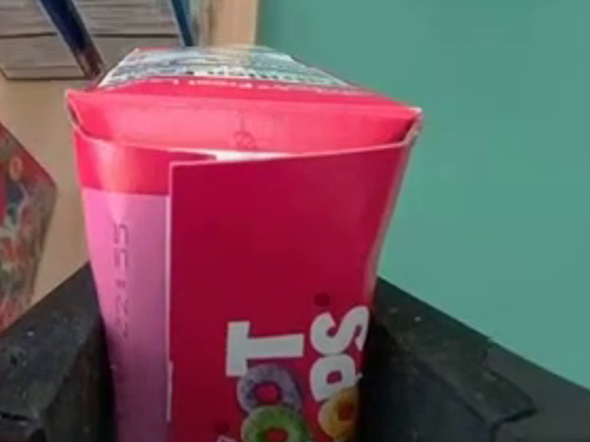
How far apart are the point at column 462, row 356 and the point at column 263, row 354 in real space, point to point?
It comes to 2.1 centimeters.
If you measured from the camera, how much farther would the point at column 159, row 5 be than the point at column 263, row 354?
Looks like 14.6 centimeters.
Check whether the distance from the camera to the point at column 265, row 421 exceeds 6 centimeters. (yes/no)
yes
Distance of the point at column 256, row 242 relative to the point at column 159, row 5?
17.4 centimeters or so.
Compute the norm of the vector from the point at column 265, row 421 to the point at column 459, row 295.
Around 21.3 centimeters, point to point.
Would you say the point at column 459, row 295 sits under 60 centimeters away from the camera? (yes/no)
yes
Looking from the camera, how much further away is the point at column 514, row 225 than the point at column 462, row 356?
Roughly 21.7 centimeters farther from the camera.
Camera-to-point at column 256, row 242 range?
It's about 7.4 centimeters away.
